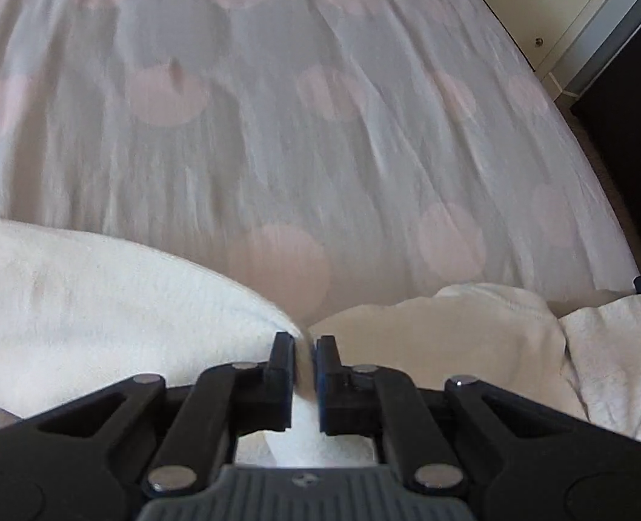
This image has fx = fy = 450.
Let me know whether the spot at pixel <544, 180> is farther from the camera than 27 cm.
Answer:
yes
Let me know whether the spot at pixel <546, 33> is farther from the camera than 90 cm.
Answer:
yes
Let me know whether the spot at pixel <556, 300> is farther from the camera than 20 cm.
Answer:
yes
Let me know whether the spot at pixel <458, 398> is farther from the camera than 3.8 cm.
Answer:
yes
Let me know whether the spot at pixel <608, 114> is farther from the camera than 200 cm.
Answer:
no
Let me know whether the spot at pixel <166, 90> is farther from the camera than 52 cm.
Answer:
no
